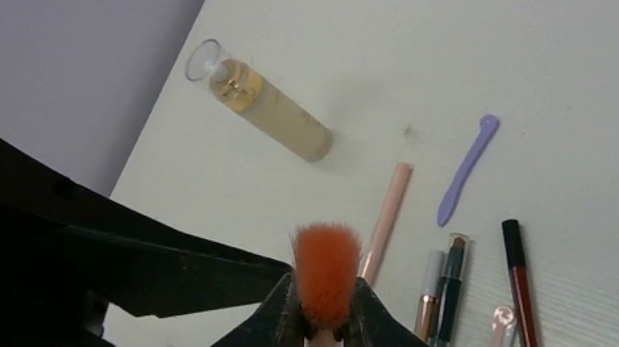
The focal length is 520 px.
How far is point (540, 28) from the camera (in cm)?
44.7
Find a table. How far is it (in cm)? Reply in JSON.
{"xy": [618, 58], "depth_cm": 39.7}
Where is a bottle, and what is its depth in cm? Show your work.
Location: (270, 111)
Edges: (192, 52), (326, 153)
Size in pixels = sqrt((326 - 192)^2 + (153 - 52)^2) = 168 px
Real size: about 16.7 cm
Depth = focal length * real size / size in pixels = 520 * 16.7 / 168 = 51.7 cm
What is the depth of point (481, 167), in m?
0.434
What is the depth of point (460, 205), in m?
0.433
